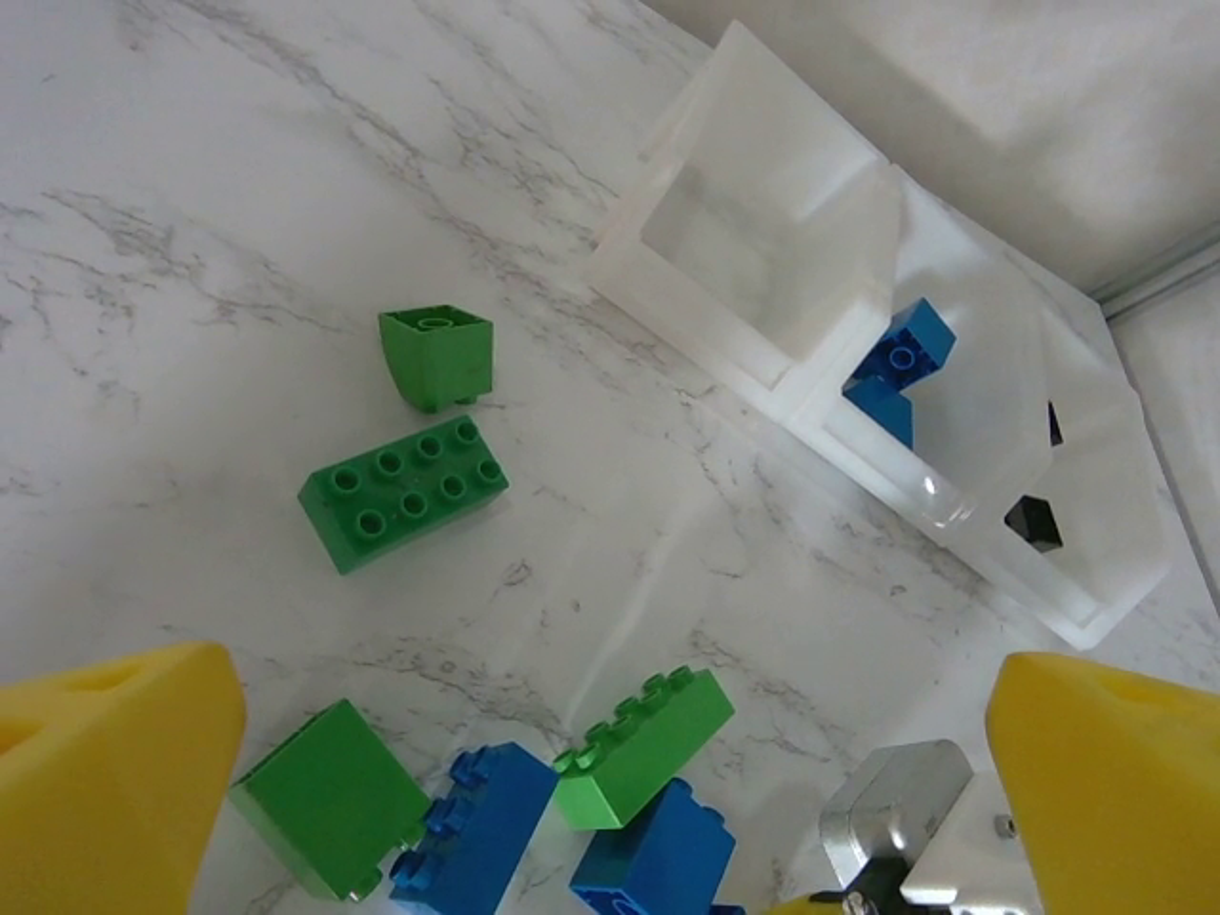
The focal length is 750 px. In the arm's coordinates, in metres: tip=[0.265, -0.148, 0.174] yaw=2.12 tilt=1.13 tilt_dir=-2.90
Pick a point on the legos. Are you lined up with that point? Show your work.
Legos: pixel (405, 492)
Spot straight below the gripper: (332, 778)
Gap right in the image ≈ 0.007 m
Gap up in the image ≈ 0.088 m
Image right, in the arm's axes = (cos(yaw), sin(yaw)) = (cos(2.12), sin(2.12)) = (-0.522, 0.853)
Image up, in the arm's axes = (-sin(yaw), cos(yaw)) = (-0.853, -0.522)
Move = gap right × image right + gap up × image up = 0.007 × (-0.522, 0.853) + 0.088 × (-0.853, -0.522) = (-0.079, -0.040) m
Goal = tip + move = (0.265, -0.148) + (-0.079, -0.040) = (0.186, -0.188) m
Distance to move = √((-0.079)² + (-0.040)²) = 0.089 m
Lined up (within 0.02 m)? 0.089 ≥ 0.02, so no
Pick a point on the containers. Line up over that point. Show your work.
Containers: pixel (763, 250)
Spot straight below the gripper: (332, 778)
Gap right in the image ≈ 0.204 m
Gap up in the image ≈ 0.318 m
Image right, in the arm's axes = (cos(yaw), sin(yaw)) = (cos(2.12), sin(2.12)) = (-0.522, 0.853)
Image up, in the arm's axes = (-sin(yaw), cos(yaw)) = (-0.853, -0.522)
Move = gap right × image right + gap up × image up = 0.204 × (-0.522, 0.853) + 0.318 × (-0.853, -0.522) = (-0.378, 0.008) m
Goal = tip + move = (0.265, -0.148) + (-0.378, 0.008) = (-0.113, -0.140) m
Distance to move = √((-0.378)² + 0.008²) = 0.378 m
Lined up before the move (within 0.02 m)? 0.378 ≥ 0.02, so no
